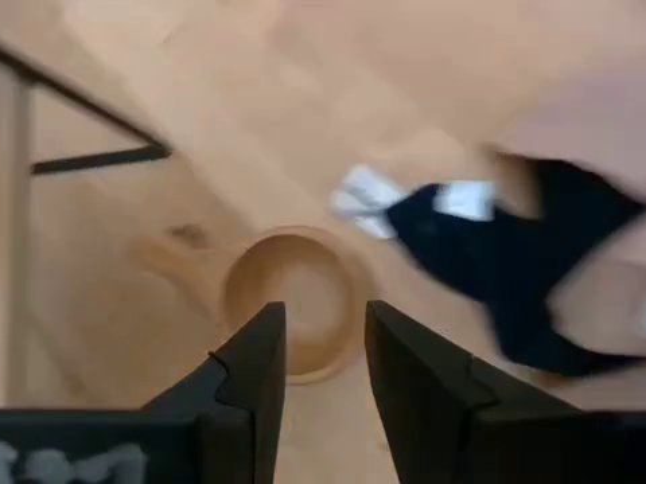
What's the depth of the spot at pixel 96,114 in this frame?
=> It's roughly 24.7 centimetres from the lens.
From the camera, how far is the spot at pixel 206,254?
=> 25.3 centimetres from the camera.
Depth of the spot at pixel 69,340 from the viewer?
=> Approximately 33.4 centimetres.
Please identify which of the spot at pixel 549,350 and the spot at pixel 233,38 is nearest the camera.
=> The spot at pixel 549,350 is closer to the camera.
